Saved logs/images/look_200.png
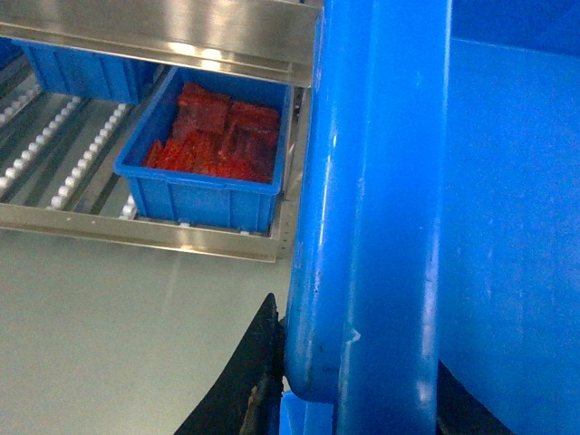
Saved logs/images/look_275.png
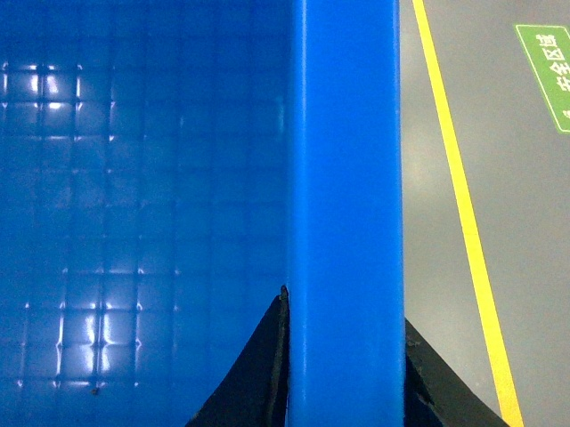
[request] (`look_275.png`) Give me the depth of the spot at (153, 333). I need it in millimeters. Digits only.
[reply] 208
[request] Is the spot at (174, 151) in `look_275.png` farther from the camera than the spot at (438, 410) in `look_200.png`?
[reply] Yes
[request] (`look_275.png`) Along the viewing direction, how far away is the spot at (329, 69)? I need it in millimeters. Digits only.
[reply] 67
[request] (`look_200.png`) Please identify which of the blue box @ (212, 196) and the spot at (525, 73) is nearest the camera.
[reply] spot at (525, 73)
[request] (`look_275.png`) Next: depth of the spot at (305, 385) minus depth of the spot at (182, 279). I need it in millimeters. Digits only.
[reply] -148
